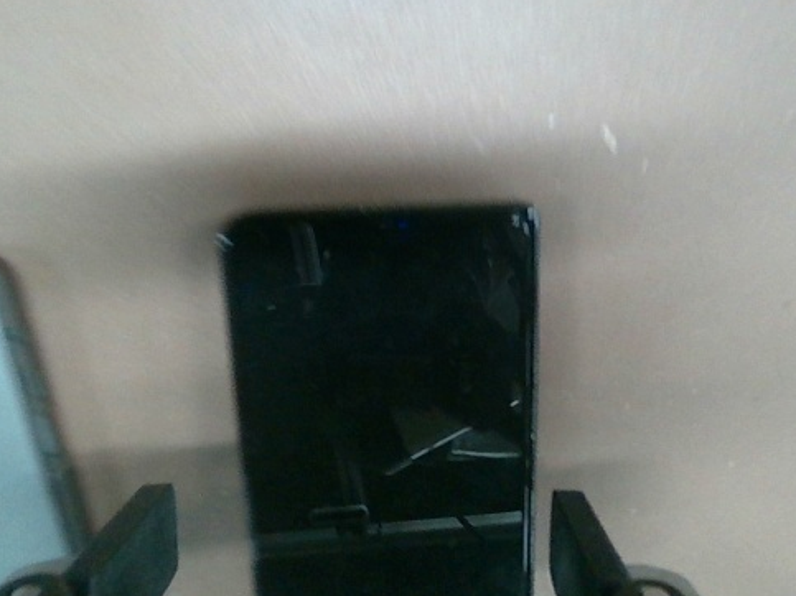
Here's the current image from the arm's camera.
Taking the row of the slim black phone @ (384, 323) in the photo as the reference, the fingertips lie below it.
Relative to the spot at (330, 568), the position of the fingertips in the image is higher.
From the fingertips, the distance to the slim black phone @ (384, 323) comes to 5.2 cm.
